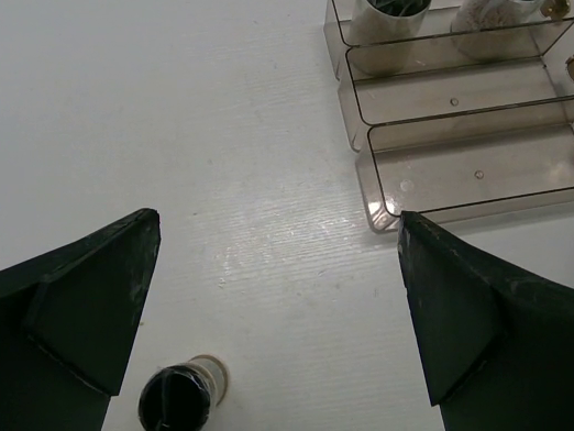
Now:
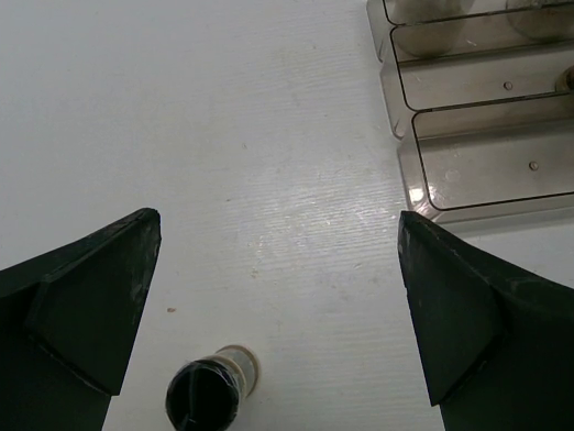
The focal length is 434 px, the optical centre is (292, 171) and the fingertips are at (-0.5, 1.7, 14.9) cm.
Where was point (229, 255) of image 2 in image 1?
[196, 267]
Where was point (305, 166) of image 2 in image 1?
[268, 180]
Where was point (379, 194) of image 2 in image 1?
[340, 204]
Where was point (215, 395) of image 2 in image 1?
[187, 401]
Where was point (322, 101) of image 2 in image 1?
[284, 118]
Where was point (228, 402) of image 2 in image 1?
[200, 406]
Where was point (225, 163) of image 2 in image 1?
[192, 178]
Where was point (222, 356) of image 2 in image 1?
[193, 363]
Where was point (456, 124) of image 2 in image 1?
[409, 138]
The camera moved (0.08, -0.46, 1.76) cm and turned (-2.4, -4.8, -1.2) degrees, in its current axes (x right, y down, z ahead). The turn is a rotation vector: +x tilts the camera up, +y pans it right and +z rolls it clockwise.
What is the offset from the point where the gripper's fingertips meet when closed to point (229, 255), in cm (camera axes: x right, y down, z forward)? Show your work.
Same point in image 1: (196, 267)
Lens distortion: small, but there's too little parallax to triangulate reliably
Estimated depth ≈ 36.4 cm
Right of the camera = (x - centre x) * depth / focal length = (229 - 292) * 36.4 / 434 = -5.3 cm
Down from the camera = (y - centre y) * depth / focal length = (255 - 171) * 36.4 / 434 = 7.0 cm
Offset = (right, down, depth) - fingertips = (-5.3, 7.0, 36.4) - (-0.5, 1.7, 14.9) = (-4.8, 5.3, 21.5) cm
Would closing now pinch that exact spot? no
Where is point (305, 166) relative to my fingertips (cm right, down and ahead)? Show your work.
Same point in image 1: (268, 180)
Lens distortion: small
With the camera's turn undone = (268, 180) rotated by (2.4, 4.8, 1.2) degrees = (304, 162)
Disparity in y = 162 - 166 = -4 px, too small to triangulate
Estimated depth ≈ 38.4 cm
Right of the camera = (x - centre x) * depth / focal length = (305 - 292) * 38.4 / 434 = 1.2 cm
Down from the camera = (y - centre y) * depth / focal length = (166 - 171) * 38.4 / 434 = -0.4 cm
Offset = (right, down, depth) - fingertips = (1.2, -0.4, 38.4) - (-0.5, 1.7, 14.9) = (1.7, -2.1, 23.5) cm
Would closing now pinch that exact spot? no
